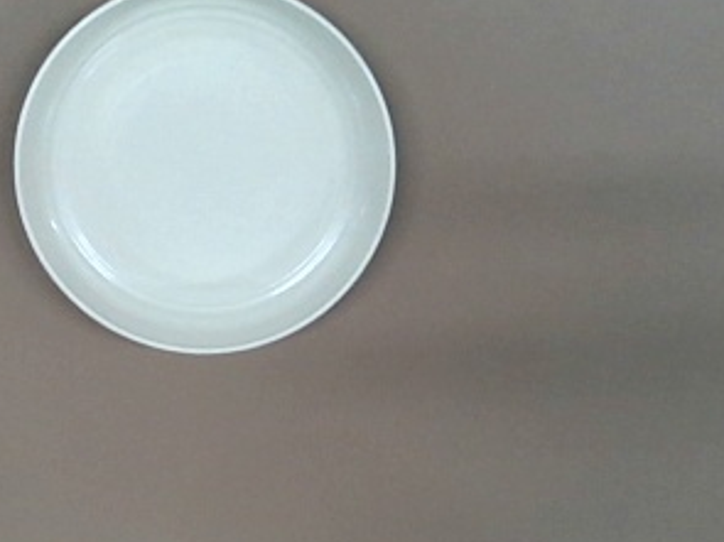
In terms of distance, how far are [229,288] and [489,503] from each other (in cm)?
21.4

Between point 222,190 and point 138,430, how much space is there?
15.5 centimetres

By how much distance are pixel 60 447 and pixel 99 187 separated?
16.3 centimetres

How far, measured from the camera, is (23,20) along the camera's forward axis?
0.475m

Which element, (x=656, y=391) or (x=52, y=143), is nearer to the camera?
(x=52, y=143)

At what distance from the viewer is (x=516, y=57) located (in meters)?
0.523

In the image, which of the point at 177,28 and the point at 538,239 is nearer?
the point at 177,28

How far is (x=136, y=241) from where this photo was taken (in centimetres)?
51.4

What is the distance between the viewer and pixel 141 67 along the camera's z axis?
1.597 feet

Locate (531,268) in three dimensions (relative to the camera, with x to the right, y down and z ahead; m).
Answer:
(0.093, -0.001, 0.559)

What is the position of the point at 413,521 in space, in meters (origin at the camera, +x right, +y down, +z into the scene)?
(0.030, 0.155, 0.596)

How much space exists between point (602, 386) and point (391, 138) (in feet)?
0.672

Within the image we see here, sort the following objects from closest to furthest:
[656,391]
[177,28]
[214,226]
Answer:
[177,28]
[214,226]
[656,391]

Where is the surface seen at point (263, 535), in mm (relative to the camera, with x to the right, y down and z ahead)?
(-61, 165, 585)

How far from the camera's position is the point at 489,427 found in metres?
0.585

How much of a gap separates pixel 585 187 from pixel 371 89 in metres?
0.138

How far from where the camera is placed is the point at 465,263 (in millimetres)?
552

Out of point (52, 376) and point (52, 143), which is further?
point (52, 376)

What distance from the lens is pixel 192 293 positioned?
1.729 feet

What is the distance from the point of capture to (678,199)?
22.03 inches

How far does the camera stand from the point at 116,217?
50.9 centimetres

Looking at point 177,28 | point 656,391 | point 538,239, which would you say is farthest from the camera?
point 656,391

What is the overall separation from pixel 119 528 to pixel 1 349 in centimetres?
13.6
